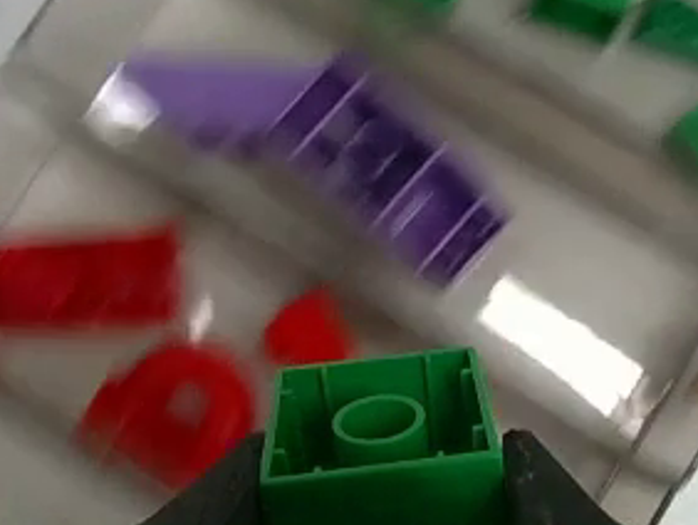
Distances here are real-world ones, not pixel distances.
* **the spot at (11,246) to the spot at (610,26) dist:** 21 centimetres
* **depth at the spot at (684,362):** 33 centimetres
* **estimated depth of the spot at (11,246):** 32 centimetres
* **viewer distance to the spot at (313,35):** 35 centimetres
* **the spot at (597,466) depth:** 32 centimetres
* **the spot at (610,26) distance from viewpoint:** 33 centimetres
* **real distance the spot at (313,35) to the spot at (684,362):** 17 centimetres
